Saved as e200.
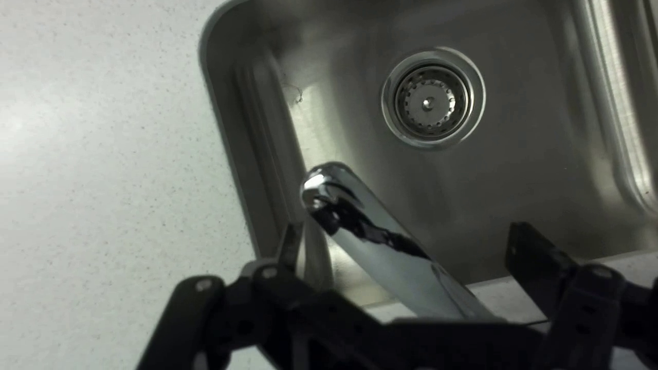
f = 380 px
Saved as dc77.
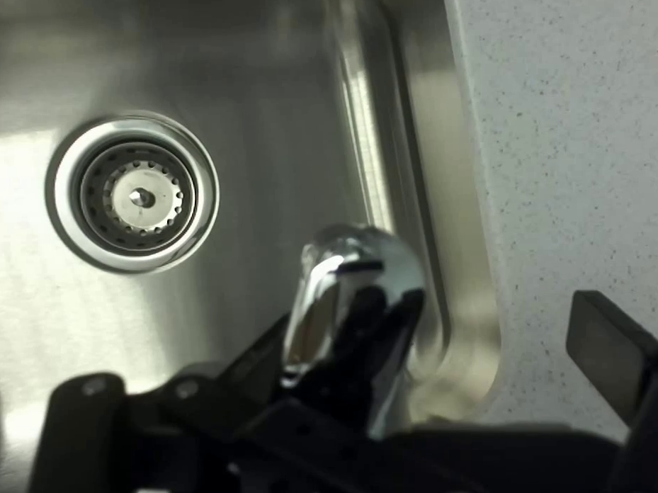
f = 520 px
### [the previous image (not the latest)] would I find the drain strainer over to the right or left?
Right

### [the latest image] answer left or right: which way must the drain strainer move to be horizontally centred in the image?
Right

